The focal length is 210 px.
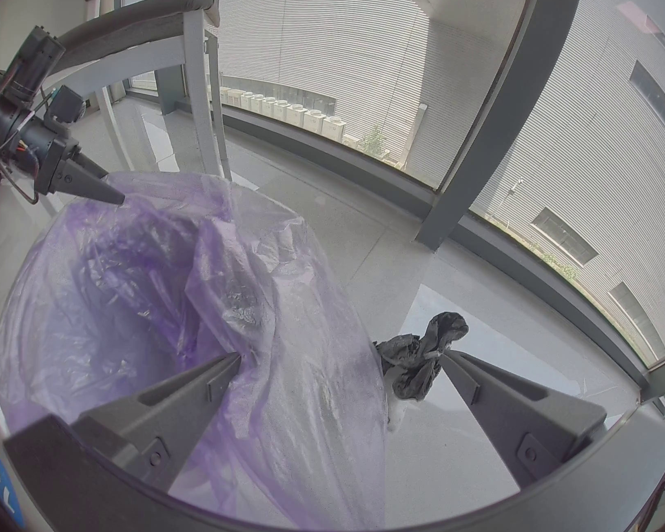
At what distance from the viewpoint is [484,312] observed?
41.1 cm

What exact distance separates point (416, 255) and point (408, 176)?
25.2 cm

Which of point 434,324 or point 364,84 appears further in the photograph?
point 364,84

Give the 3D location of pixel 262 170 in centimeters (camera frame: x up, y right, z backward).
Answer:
(28.1, -21.0, -57.8)

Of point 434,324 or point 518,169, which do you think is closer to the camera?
point 434,324

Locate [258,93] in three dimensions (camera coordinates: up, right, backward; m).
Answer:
(0.654, -0.290, -0.639)

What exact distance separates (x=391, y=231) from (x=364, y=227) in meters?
0.064

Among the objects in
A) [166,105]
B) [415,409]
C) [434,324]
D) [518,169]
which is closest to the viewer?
[434,324]

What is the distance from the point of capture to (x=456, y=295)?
1.400 ft

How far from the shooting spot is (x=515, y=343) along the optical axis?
1.216ft

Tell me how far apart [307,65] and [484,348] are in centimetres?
87.1

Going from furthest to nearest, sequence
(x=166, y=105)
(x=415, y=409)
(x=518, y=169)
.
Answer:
(x=166, y=105)
(x=518, y=169)
(x=415, y=409)

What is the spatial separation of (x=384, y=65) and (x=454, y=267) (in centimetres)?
53.1

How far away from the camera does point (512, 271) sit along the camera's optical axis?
0.472 metres

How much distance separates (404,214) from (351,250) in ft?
0.661

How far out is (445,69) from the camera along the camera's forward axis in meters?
0.316

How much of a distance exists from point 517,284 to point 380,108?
2.004ft

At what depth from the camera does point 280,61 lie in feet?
1.655

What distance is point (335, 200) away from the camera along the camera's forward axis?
53.2 cm

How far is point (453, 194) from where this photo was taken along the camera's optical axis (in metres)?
0.375

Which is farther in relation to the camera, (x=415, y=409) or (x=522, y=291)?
(x=522, y=291)

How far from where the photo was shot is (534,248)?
46.2cm

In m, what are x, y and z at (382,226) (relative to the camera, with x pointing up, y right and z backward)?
(0.094, 0.120, -0.496)
